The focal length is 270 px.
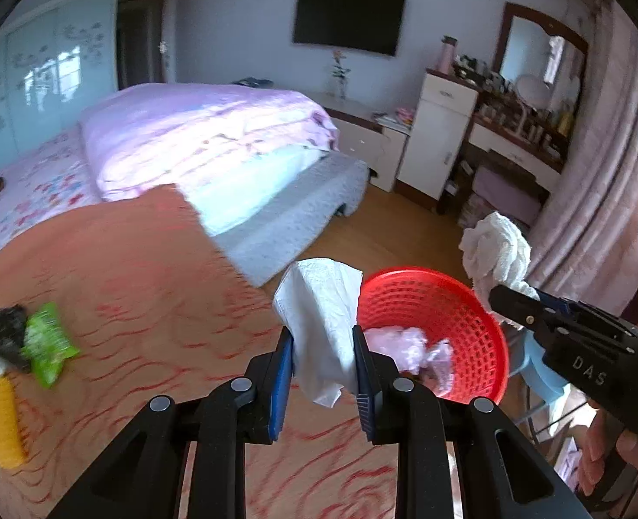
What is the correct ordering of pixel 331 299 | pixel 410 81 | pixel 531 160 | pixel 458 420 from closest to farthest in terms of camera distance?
pixel 458 420
pixel 331 299
pixel 531 160
pixel 410 81

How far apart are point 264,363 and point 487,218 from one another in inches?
6.46

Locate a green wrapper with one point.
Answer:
[46, 345]

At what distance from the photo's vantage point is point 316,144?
0.986 m

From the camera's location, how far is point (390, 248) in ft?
3.899

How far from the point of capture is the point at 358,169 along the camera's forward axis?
109.4cm

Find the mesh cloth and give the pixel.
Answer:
[497,250]

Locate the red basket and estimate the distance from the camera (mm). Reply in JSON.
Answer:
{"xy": [471, 320], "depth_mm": 303}

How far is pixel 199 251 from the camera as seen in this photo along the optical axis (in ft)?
0.776

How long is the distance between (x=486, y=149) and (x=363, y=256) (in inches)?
32.72

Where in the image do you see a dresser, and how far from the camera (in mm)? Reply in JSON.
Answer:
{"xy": [445, 133], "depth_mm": 1154}

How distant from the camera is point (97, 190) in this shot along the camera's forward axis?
18.35 inches

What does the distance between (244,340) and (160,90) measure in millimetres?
1542

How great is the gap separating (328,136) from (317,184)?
0.834 ft

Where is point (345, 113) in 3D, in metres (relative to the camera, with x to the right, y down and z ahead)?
(0.162, -0.889, 1.456)

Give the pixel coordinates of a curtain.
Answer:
(600, 197)

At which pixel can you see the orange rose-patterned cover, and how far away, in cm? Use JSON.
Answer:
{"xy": [146, 285], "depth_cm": 20.0}

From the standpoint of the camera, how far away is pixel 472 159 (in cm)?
135.5

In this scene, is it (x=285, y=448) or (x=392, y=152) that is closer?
(x=285, y=448)

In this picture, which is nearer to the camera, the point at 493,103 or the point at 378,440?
the point at 378,440

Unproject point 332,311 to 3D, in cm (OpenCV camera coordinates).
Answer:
(0.5, 2.0, 10.2)

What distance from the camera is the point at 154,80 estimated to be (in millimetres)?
2523

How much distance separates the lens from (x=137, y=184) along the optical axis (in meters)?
0.500
